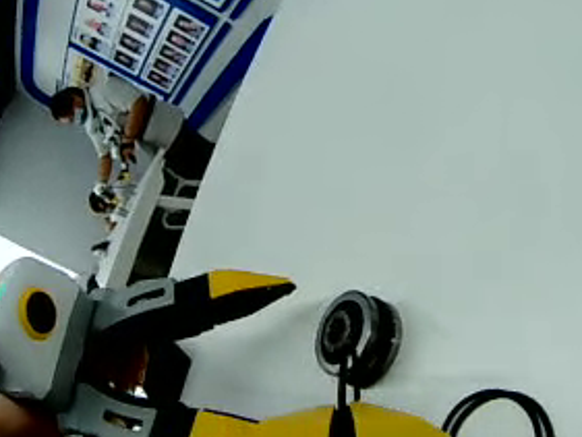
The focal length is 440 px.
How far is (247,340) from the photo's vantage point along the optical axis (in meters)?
0.327

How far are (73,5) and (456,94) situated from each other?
3.407 m

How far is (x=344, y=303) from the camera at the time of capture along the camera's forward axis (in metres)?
0.205

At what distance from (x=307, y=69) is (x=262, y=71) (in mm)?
258

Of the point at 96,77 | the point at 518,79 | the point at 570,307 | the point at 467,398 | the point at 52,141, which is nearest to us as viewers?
the point at 570,307

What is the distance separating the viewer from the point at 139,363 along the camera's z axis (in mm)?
261

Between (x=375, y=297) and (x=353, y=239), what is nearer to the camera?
(x=375, y=297)

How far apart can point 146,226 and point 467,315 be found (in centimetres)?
206.1

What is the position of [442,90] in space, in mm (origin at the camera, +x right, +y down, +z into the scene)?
(89, -76, 242)

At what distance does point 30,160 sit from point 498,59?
4.432m

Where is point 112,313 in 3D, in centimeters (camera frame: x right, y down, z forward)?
(-10.8, 5.7, 24.5)

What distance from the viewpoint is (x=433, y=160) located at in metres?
0.222

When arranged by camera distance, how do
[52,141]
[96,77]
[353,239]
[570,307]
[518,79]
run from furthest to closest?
1. [52,141]
2. [96,77]
3. [353,239]
4. [518,79]
5. [570,307]

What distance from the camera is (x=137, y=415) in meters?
0.204

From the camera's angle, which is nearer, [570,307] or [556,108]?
[570,307]

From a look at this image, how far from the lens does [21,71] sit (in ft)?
11.592

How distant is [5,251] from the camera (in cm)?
347.5

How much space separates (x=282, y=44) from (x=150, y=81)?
2984 mm

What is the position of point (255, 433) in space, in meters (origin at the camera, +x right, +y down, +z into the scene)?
(-0.009, 0.048, 0.089)

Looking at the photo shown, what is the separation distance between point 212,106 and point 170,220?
1.555 m

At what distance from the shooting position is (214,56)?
2951 millimetres

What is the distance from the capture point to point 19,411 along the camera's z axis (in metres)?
0.213

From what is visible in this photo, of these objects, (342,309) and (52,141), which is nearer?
(342,309)
